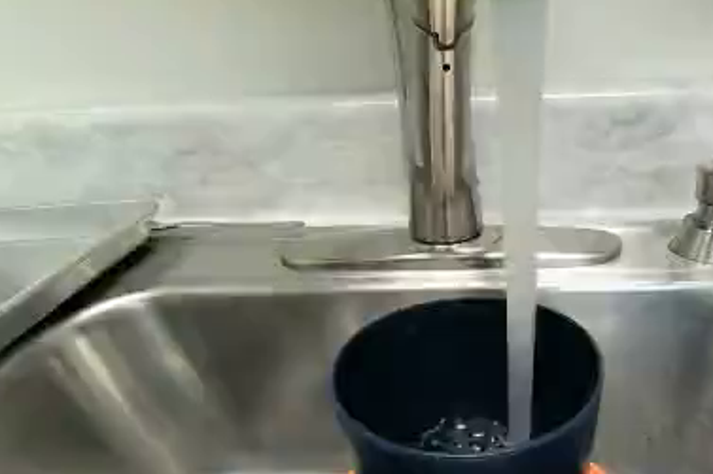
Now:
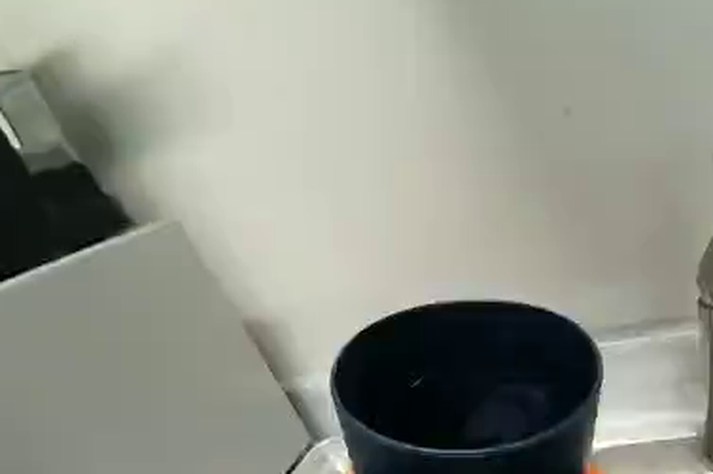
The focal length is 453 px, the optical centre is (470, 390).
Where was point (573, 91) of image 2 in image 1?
out of view
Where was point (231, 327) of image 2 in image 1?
out of view
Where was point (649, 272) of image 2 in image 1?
[377, 7]
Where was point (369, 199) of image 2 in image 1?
out of view
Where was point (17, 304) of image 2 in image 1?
out of view
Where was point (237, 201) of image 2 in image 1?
out of view
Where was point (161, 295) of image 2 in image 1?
out of view
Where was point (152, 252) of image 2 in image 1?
out of view
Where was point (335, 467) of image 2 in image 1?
out of view
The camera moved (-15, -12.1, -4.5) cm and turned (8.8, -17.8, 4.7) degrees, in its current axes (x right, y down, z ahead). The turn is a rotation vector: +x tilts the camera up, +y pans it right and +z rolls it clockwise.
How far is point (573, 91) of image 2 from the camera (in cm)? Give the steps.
In image 1: out of view, so can't triangulate
Depth ≈ 36.9 cm
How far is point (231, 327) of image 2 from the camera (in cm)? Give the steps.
In image 1: out of view, so can't triangulate
Depth ≈ 49.6 cm
